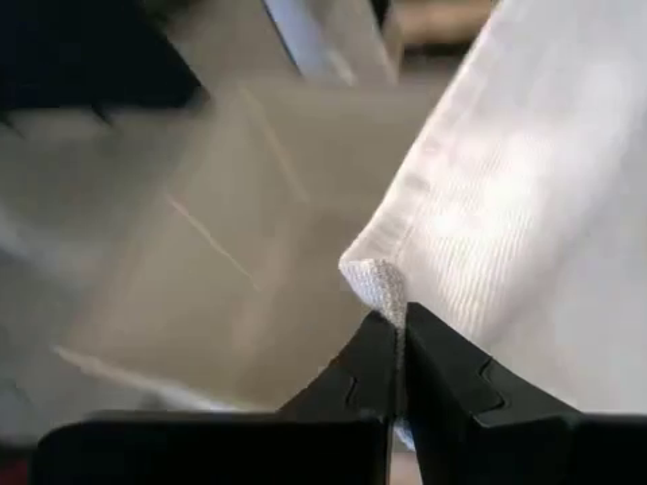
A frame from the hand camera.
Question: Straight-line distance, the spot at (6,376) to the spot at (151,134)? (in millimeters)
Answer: Straight line: 1302mm.

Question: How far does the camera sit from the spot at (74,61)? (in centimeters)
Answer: I'd say 212.7cm.

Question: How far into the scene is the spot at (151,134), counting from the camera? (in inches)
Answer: 95.3in, roughly.

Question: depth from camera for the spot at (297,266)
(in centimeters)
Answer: Close to 54.2cm.

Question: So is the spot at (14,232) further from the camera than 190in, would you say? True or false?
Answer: False

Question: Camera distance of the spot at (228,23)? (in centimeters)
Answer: 272.6cm.

